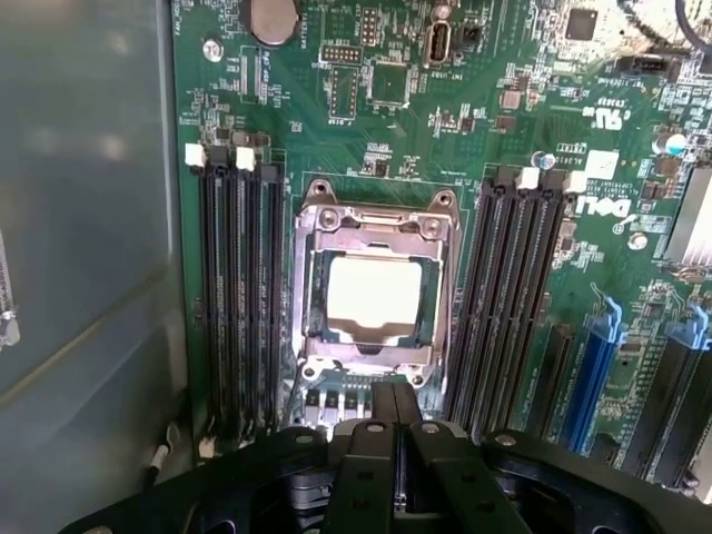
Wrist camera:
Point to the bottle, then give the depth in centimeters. Can't see any bottle.
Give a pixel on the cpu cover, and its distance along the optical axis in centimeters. (436,312), 21 centimeters
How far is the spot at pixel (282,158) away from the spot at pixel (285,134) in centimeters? 1 centimeter.
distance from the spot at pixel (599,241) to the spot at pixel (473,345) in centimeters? 8 centimeters.
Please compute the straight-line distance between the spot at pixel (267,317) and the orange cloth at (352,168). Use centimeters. No orange cloth in this image.
